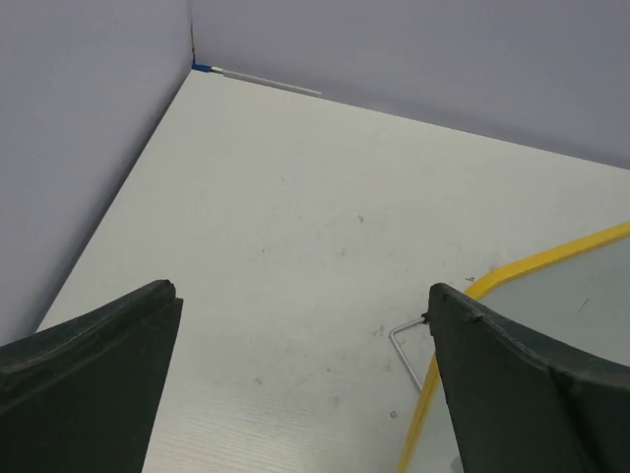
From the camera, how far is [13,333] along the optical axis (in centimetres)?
41.4

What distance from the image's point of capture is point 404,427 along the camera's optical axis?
1.350ft

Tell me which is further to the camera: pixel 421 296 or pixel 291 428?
pixel 421 296

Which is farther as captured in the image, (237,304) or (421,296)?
(421,296)

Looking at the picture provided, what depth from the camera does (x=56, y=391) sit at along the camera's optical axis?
0.262 ft

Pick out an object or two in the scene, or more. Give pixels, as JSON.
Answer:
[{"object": "thin wire stand", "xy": [405, 361]}]

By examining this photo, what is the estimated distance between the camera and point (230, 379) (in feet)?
1.368

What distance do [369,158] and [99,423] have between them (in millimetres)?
561

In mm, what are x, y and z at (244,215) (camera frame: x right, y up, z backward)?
(-88, 26, -533)

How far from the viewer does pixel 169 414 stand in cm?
39.3

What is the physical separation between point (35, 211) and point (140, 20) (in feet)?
0.874

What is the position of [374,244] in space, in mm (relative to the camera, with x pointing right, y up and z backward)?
(75, -10, -533)

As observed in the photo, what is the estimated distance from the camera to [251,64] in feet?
2.245

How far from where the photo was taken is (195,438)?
0.384 meters

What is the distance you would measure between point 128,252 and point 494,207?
48.0 centimetres

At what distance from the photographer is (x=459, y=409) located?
0.374ft

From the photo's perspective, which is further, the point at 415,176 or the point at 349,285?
the point at 415,176

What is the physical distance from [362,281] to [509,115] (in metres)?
0.381
